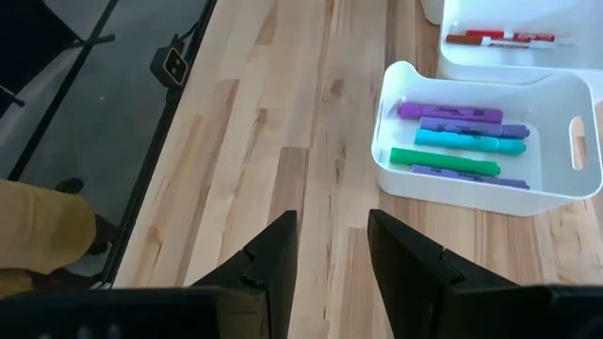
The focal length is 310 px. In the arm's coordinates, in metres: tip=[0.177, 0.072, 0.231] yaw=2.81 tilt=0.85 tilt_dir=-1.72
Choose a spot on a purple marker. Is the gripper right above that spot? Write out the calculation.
Purple marker: pixel (411, 109)
Where the gripper would land: (365, 288)
Offset right in the picture ≈ 0.076 m
Offset up in the picture ≈ 0.207 m
Picture right, in the arm's axes = (cos(yaw), sin(yaw)) = (cos(2.81), sin(2.81)) = (-0.946, 0.326)
Picture up, in the arm's axes = (-sin(yaw), cos(yaw)) = (-0.326, -0.946)
Move = offset right × picture right + offset up × picture up = 0.076 × (-0.946, 0.326) + 0.207 × (-0.326, -0.946) = (-0.139, -0.171) m
Target = tip + move = (0.177, 0.072) + (-0.139, -0.171) = (0.038, -0.099) m
Length of the move = √((-0.139)² + (-0.171)²) = 0.220 m
Lined up (within 0.02 m)? 0.220 ≥ 0.02, so no
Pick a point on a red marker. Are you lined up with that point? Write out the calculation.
Red marker: pixel (497, 34)
Where the gripper would land: (365, 288)
Offset right in the picture ≈ 0.207 m
Offset up in the picture ≈ 0.319 m
Picture right, in the arm's axes = (cos(yaw), sin(yaw)) = (cos(2.81), sin(2.81)) = (-0.946, 0.326)
Picture up, in the arm's axes = (-sin(yaw), cos(yaw)) = (-0.326, -0.946)
Move = offset right × picture right + offset up × picture up = 0.207 × (-0.946, 0.326) + 0.319 × (-0.326, -0.946) = (-0.300, -0.234) m
Target = tip + move = (0.177, 0.072) + (-0.300, -0.234) = (-0.123, -0.162) m
Length of the move = √((-0.300)² + (-0.234)²) = 0.380 m
Lined up (within 0.02 m)? 0.380 ≥ 0.02, so no
